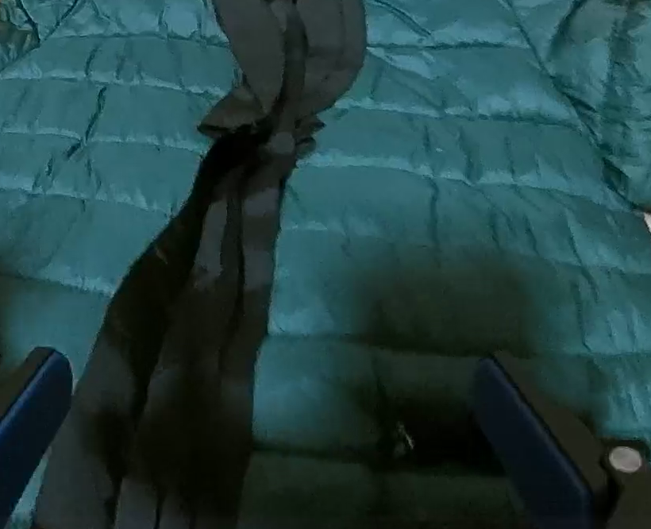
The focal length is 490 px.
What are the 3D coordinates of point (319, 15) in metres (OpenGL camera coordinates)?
(-0.001, 0.160, -0.285)

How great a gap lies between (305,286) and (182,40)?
207 mm

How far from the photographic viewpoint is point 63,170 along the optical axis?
0.227 meters

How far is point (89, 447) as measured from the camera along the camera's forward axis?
0.488 ft

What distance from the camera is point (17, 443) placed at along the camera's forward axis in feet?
0.251

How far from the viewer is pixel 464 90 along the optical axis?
0.266m

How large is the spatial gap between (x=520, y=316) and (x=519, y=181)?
8.5cm

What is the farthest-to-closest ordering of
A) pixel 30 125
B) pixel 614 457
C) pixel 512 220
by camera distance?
pixel 30 125
pixel 512 220
pixel 614 457

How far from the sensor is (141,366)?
0.172 metres

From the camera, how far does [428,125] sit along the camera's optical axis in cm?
25.7

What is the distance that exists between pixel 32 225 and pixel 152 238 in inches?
2.61

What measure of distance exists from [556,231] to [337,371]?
4.90 inches

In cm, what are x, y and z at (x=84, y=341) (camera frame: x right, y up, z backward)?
(-9.3, -3.2, -17.3)

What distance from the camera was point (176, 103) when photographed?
26.5cm

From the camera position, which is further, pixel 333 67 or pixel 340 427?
pixel 333 67

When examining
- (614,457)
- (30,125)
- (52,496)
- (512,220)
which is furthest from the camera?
(30,125)

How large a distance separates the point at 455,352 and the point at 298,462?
0.069 m

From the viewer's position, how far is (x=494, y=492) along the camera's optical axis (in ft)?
0.484

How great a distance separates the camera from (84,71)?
10.79 inches

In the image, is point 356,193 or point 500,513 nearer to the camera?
point 500,513

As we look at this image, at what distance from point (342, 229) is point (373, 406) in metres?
0.079

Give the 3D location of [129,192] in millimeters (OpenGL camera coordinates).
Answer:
(-95, 34, -220)

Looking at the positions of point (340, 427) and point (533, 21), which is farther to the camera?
point (533, 21)
